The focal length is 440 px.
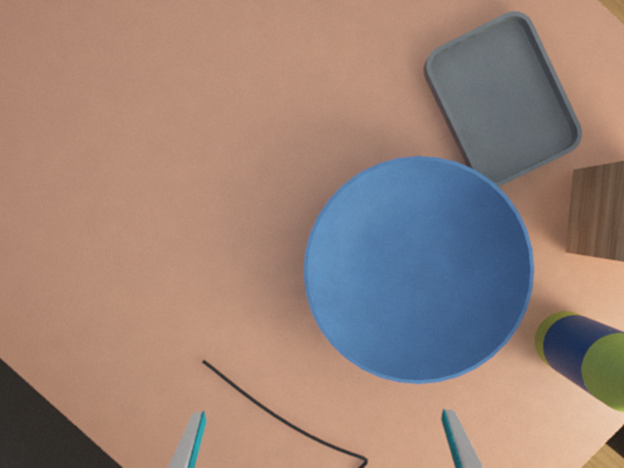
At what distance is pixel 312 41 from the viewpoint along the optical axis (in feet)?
1.271

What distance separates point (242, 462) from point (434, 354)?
204 mm

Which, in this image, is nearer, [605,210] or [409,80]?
[605,210]

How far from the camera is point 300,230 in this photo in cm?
39.5

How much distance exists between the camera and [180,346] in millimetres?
403

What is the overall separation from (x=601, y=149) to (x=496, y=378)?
222 mm

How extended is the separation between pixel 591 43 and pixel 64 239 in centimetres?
49.9

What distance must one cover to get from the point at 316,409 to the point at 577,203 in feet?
0.961

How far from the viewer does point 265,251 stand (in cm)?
39.7

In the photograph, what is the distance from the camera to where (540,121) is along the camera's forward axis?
38.2 centimetres

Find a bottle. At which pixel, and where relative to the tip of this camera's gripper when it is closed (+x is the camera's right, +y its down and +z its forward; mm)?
(613,367), offset (202, 34, 163)

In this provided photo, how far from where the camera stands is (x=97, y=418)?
16.08 inches

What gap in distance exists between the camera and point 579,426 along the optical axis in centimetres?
39.7

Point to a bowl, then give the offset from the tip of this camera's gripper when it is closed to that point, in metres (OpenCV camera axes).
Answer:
(418, 269), offset (0.091, -0.025, 0.254)

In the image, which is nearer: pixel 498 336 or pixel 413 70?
pixel 498 336

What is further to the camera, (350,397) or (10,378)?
(10,378)

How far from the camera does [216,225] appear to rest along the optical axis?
39.7cm

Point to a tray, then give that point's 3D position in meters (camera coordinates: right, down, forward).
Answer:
[502,98], at (0.165, -0.117, 0.382)

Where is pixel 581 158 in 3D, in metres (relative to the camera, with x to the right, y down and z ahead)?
(0.236, -0.066, 0.386)

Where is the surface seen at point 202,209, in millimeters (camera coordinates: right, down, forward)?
(-100, -23, 397)
